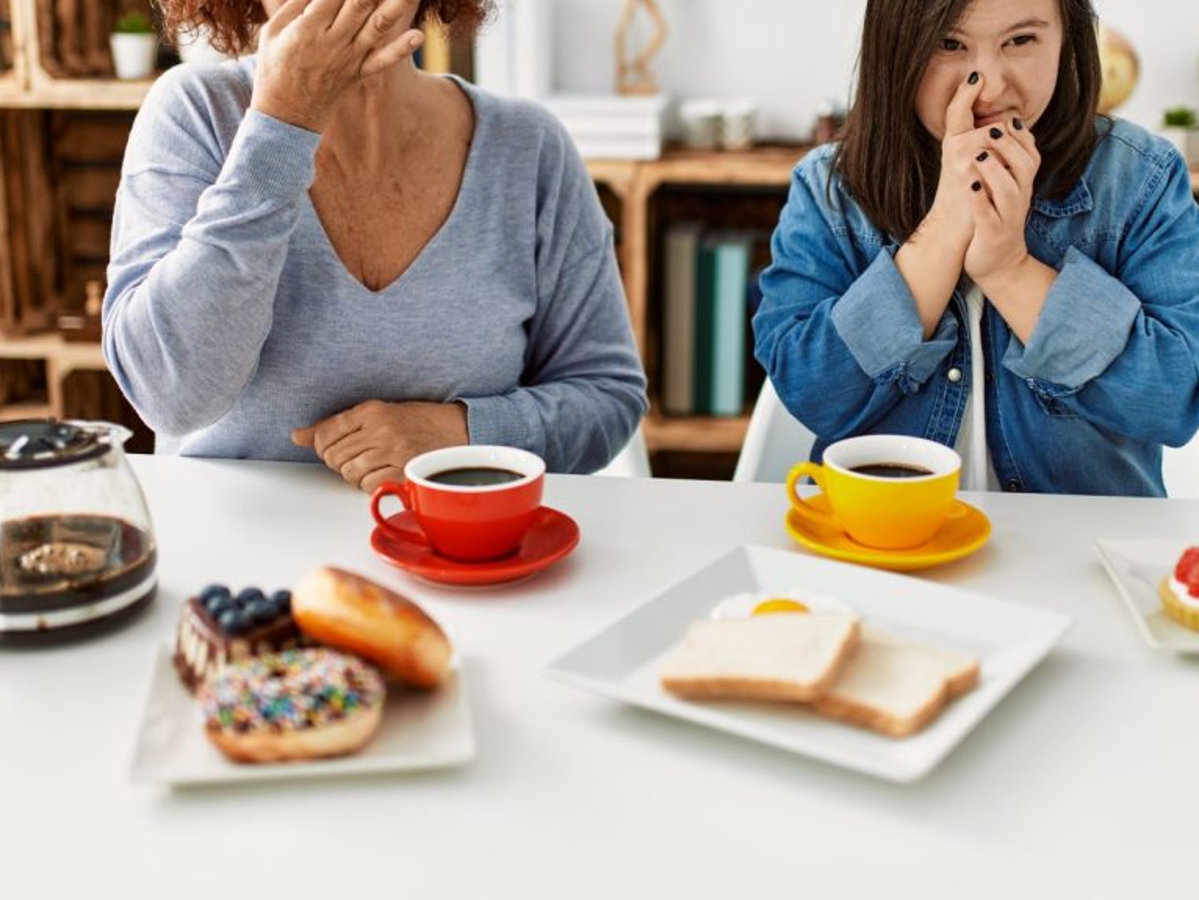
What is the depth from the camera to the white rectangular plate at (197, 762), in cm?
87.3
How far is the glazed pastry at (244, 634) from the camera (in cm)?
93.0
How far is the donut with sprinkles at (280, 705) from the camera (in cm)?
85.8
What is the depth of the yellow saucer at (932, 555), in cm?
119.7
